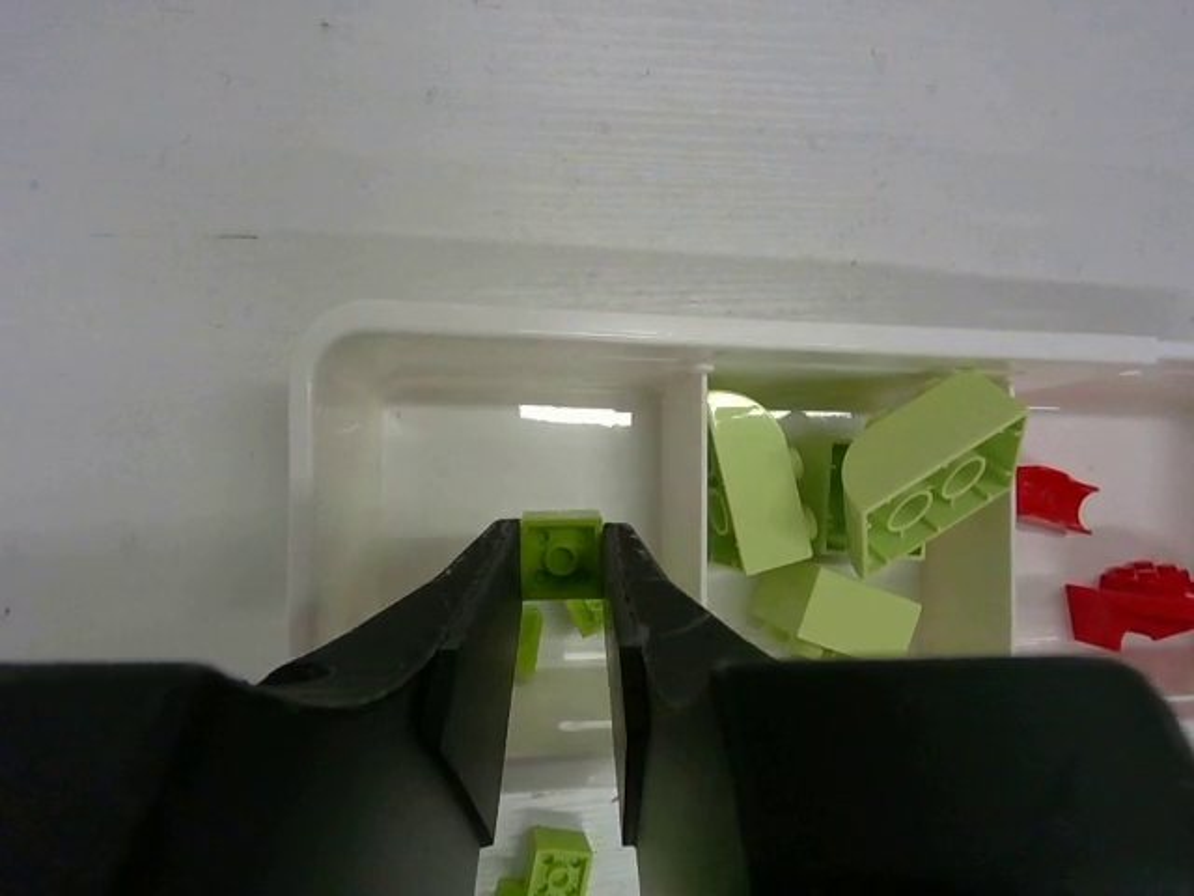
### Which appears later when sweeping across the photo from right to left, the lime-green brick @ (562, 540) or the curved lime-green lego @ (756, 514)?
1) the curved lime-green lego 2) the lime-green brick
2) the lime-green brick

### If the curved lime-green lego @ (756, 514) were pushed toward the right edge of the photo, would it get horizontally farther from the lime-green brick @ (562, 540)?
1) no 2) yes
2) yes

